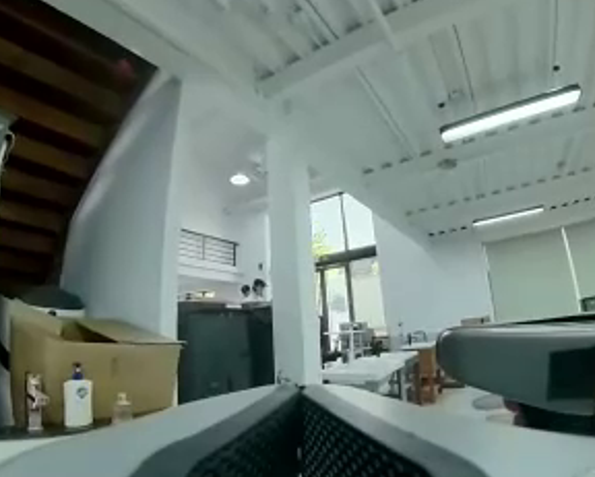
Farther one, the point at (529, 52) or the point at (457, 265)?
The point at (457, 265).
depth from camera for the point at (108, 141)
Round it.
About 2.0 m.
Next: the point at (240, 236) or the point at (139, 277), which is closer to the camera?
The point at (139, 277).
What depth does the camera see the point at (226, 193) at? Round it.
About 8.9 m.
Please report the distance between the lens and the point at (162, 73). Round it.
About 2.0 m.
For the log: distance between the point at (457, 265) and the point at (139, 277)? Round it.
About 6.3 m.
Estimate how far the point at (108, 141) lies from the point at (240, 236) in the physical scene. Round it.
About 7.1 m.
